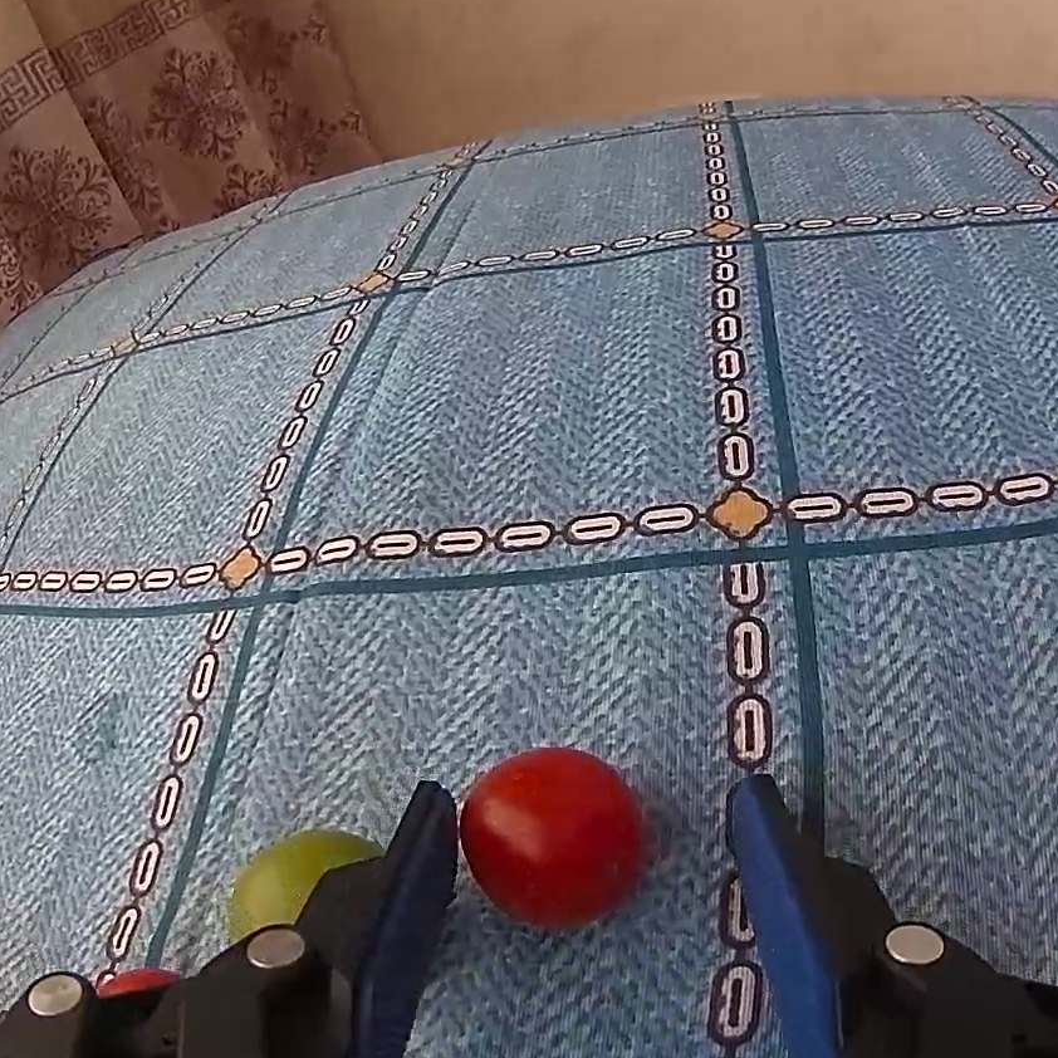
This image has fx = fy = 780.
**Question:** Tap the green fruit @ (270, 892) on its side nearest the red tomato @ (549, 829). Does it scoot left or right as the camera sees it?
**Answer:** left

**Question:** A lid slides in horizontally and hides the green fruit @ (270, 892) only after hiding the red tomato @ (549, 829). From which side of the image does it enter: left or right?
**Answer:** right

